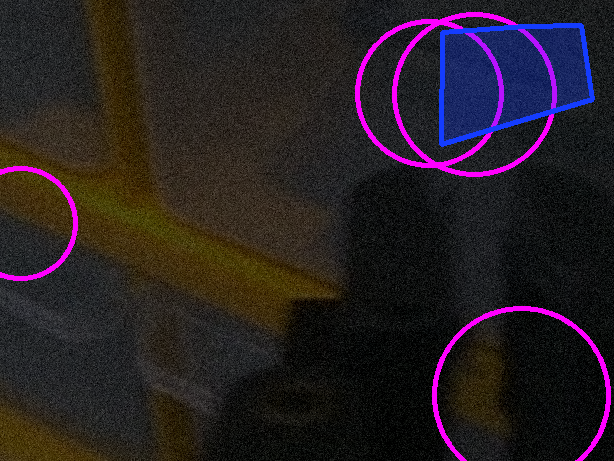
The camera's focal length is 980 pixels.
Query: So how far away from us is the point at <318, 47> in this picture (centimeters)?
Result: about 10.0 cm
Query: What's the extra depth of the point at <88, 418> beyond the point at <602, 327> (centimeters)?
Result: about 14.9 cm
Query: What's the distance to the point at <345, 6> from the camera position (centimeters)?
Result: about 9.5 cm
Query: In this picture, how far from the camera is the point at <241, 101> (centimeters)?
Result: about 13.2 cm
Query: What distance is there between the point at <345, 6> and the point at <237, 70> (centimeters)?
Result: about 3.8 cm
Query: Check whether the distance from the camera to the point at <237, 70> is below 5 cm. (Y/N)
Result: N
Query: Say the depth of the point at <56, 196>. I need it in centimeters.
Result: about 16.3 cm
